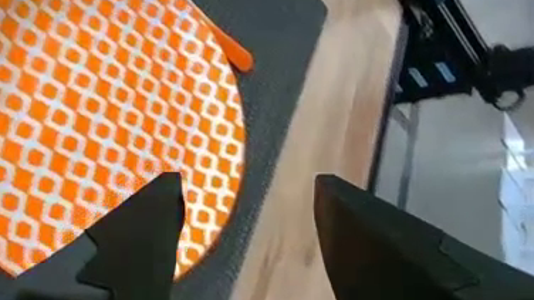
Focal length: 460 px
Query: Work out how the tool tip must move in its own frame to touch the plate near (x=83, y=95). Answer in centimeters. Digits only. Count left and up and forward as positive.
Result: +8.7, -3.4, +18.4
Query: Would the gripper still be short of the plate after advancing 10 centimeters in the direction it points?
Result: Yes
